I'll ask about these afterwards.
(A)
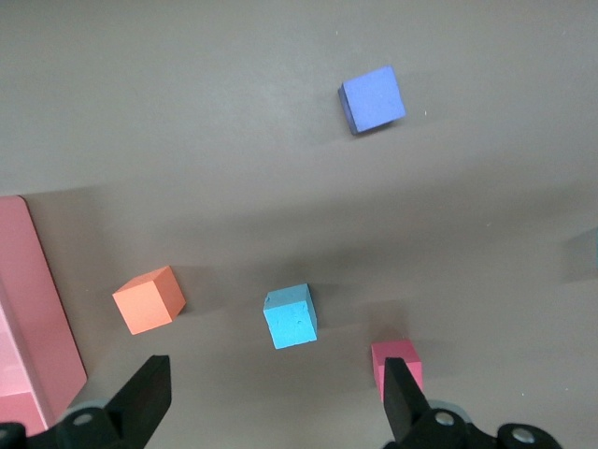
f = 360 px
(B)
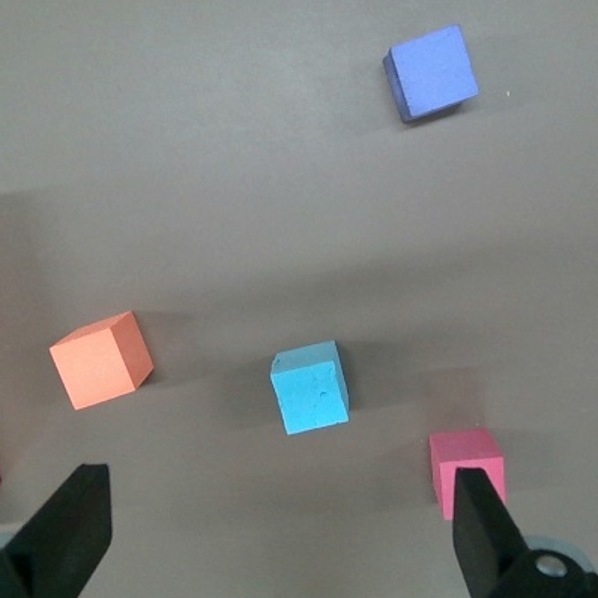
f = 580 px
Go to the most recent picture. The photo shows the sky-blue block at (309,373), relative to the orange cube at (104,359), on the right.
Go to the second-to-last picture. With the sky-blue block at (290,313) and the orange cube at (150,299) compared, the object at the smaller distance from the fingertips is the sky-blue block.
